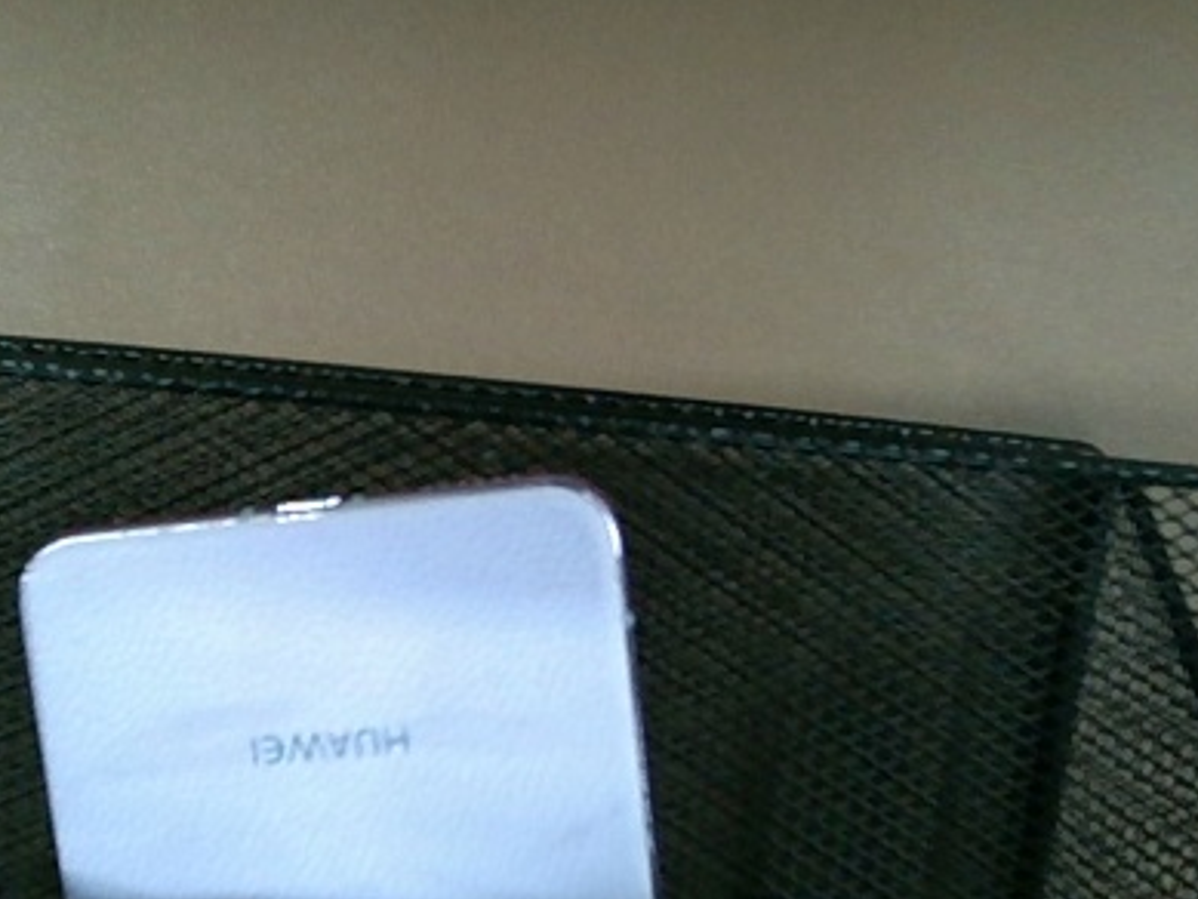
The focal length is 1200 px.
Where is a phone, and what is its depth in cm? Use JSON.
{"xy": [346, 826], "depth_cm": 14.0}
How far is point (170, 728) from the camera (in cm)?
13.9
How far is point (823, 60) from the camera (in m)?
0.23
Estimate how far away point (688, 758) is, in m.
0.24
